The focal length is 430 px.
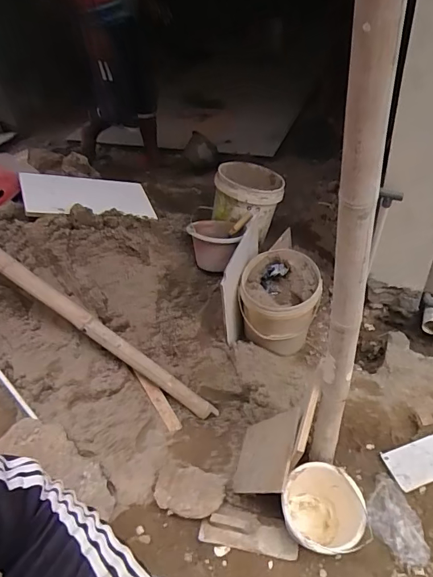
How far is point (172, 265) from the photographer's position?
6.253 ft

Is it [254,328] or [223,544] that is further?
[254,328]

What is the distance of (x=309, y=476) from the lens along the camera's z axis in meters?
1.399

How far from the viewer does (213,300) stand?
74.76 inches

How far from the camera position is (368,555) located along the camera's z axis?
1.329 m

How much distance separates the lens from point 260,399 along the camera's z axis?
1.709 metres

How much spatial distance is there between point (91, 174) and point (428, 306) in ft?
5.852

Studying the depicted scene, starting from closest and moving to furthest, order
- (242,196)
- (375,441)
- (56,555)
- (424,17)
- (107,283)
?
1. (56,555)
2. (424,17)
3. (375,441)
4. (107,283)
5. (242,196)

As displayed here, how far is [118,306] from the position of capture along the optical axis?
5.701 feet

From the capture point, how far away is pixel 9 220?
1747mm

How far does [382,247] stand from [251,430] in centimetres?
107.4

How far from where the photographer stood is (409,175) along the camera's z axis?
5.631 feet

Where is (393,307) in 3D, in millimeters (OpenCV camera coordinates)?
(903, 97, 2188)

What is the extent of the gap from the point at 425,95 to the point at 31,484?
1578 mm

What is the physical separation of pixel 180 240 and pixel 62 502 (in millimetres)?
1642

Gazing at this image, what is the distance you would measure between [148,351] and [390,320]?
1294 millimetres

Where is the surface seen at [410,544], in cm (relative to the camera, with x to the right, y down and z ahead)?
(61.3, 81.1, 133.2)

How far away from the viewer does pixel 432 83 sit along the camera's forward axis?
1.388 m

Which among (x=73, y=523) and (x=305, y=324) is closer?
(x=73, y=523)

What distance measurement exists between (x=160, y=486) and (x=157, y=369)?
415 mm

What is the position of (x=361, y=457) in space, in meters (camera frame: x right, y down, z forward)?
(0.532, 0.620, 1.557)

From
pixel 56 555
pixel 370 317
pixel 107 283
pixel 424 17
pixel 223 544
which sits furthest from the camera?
pixel 370 317

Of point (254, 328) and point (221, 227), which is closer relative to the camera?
point (254, 328)
